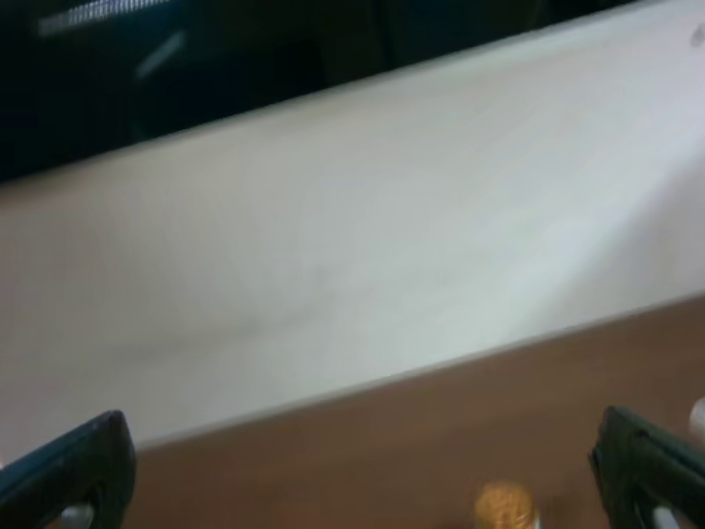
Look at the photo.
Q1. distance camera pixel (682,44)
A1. Approx. 56.9 centimetres.

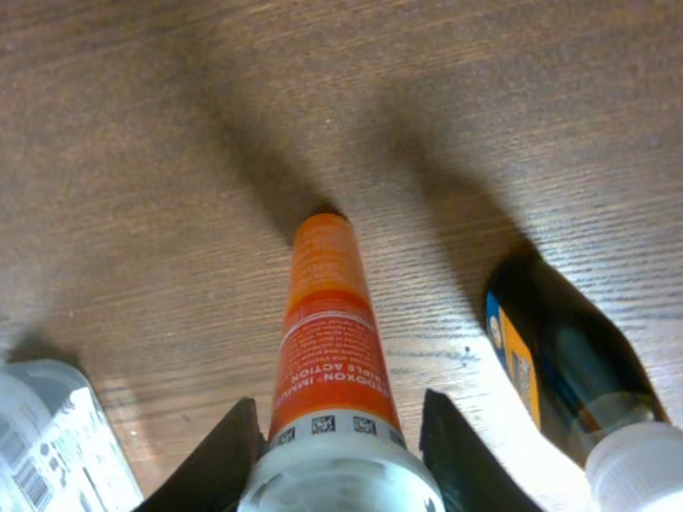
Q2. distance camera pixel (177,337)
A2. Approx. 22.0 centimetres.

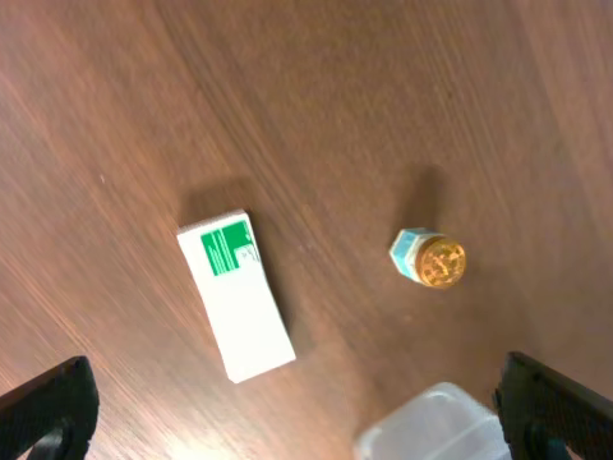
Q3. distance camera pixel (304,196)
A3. Approx. 33.3 centimetres.

